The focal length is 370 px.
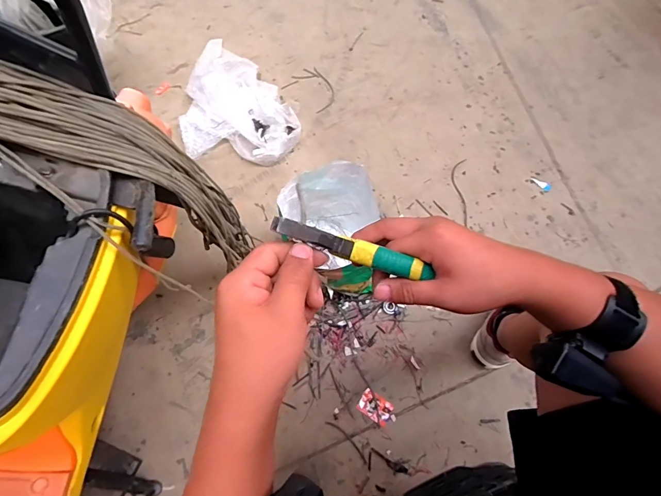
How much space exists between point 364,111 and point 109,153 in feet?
2.90

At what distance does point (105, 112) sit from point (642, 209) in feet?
4.07

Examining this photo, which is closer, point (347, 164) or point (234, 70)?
point (347, 164)

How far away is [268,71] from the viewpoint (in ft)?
3.98

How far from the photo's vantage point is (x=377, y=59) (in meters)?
1.23

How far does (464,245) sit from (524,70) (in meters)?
1.23

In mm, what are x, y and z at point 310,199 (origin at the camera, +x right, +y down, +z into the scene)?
(-49, -120, 904)

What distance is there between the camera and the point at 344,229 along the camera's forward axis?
963 millimetres

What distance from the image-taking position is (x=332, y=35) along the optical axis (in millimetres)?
1302

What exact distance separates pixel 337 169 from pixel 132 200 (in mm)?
444

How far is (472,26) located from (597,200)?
74.6 centimetres

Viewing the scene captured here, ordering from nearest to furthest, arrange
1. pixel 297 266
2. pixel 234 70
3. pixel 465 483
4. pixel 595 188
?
pixel 297 266 → pixel 465 483 → pixel 595 188 → pixel 234 70

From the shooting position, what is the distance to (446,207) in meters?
1.00

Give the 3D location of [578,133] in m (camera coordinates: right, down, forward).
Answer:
(0.748, -0.346, 1.109)

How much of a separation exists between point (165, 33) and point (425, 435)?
148.9 cm

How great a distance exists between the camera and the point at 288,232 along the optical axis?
0.27m

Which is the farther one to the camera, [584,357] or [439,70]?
[439,70]

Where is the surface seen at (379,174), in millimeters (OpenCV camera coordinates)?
(139, -207, 1038)

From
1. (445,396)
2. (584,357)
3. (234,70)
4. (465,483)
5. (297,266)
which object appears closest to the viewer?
(297,266)

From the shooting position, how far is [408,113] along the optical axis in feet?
3.76

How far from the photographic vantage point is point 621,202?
1.01m

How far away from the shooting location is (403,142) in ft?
3.60
